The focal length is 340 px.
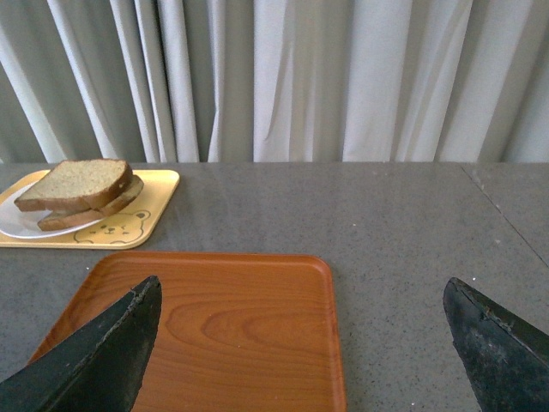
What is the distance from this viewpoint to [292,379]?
322mm

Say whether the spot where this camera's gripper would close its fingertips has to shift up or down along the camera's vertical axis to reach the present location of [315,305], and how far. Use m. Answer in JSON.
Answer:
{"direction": "down", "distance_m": 0.089}

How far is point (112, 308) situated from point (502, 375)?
0.092 meters

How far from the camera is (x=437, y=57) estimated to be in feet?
1.830

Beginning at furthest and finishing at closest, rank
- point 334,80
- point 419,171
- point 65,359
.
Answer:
point 419,171 → point 334,80 → point 65,359

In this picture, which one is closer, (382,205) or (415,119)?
(382,205)

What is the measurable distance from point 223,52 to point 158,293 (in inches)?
22.85

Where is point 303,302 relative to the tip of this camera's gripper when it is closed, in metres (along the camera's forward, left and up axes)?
(0.300, -0.025, -0.086)

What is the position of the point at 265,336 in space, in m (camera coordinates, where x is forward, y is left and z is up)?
(0.362, 0.010, -0.134)

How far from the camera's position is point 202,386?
0.318 meters

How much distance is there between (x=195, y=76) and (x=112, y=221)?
300mm

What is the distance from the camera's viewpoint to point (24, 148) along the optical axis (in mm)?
746

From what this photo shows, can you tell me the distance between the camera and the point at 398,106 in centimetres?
61.5

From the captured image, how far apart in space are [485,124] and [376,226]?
0.316 meters

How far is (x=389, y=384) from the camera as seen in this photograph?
319 mm

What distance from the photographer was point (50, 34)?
61.4 cm

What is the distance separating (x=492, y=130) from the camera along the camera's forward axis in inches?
25.84

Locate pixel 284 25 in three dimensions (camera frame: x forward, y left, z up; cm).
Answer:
(54.1, -1.5, 29.5)

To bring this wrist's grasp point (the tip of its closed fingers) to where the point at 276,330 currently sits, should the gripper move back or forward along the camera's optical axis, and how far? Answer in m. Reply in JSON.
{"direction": "forward", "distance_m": 0.268}

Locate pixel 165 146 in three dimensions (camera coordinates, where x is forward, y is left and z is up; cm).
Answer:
(69.6, 22.4, 13.0)

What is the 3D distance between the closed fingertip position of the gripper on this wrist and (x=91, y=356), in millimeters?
56

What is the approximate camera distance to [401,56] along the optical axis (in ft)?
1.832

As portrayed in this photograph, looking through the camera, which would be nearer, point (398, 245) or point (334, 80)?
point (398, 245)

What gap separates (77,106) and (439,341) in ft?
2.443

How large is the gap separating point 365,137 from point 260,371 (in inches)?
18.91

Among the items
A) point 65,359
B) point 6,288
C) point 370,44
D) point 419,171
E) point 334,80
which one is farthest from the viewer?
point 419,171

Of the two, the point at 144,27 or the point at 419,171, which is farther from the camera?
the point at 419,171
